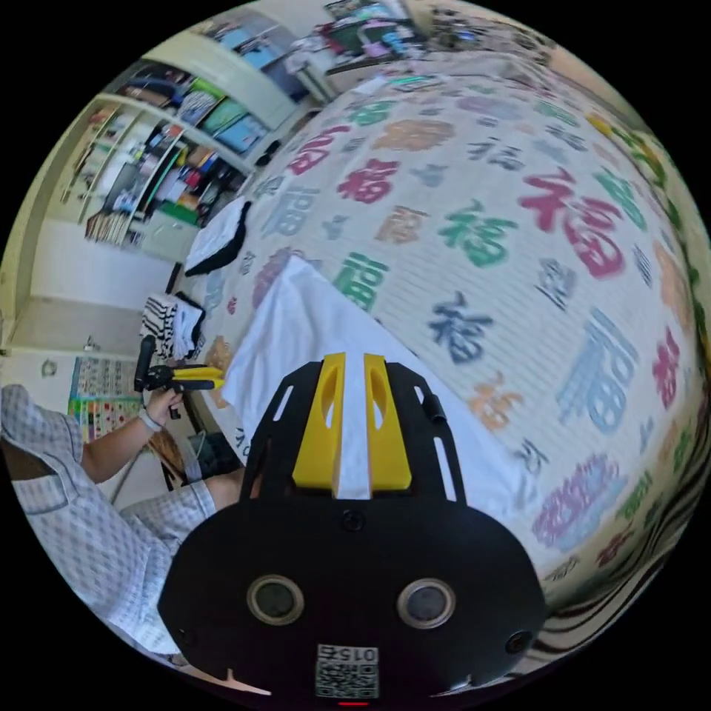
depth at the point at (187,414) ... 1.49 metres.
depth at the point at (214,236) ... 0.49 metres.
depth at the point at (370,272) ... 0.33 metres.
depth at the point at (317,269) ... 0.38 metres.
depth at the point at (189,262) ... 0.54 metres.
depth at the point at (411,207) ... 0.30 metres.
